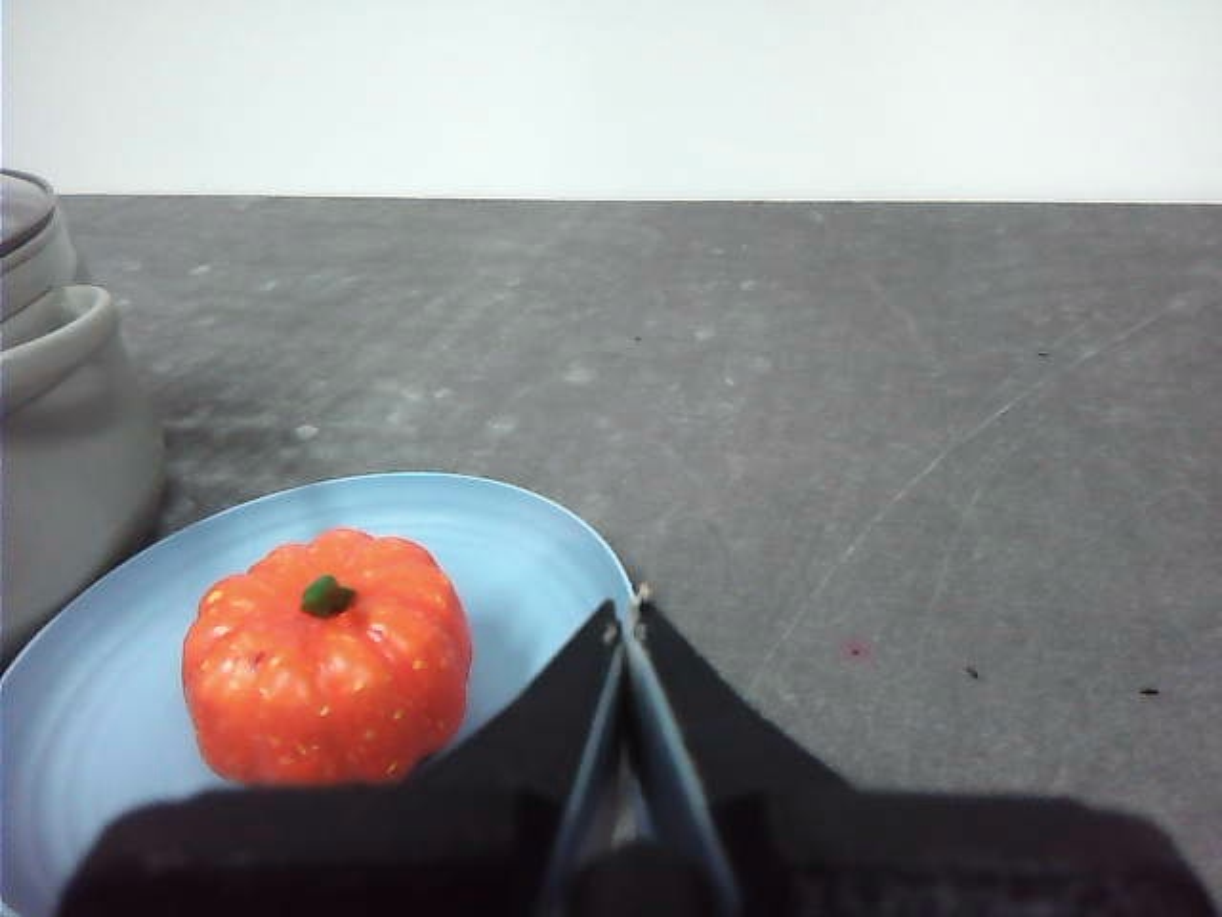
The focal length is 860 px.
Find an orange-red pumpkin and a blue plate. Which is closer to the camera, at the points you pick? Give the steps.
Orange-red pumpkin: pixel (327, 660), depth ≈ 22.8 cm
Blue plate: pixel (537, 554), depth ≈ 33.3 cm
Comparison: 22.8 < 33.3
Closer to the camera: orange-red pumpkin
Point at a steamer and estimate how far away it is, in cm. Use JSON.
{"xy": [58, 440], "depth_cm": 28.6}
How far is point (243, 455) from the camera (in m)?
0.428
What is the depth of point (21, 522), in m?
0.275
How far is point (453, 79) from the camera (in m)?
0.748
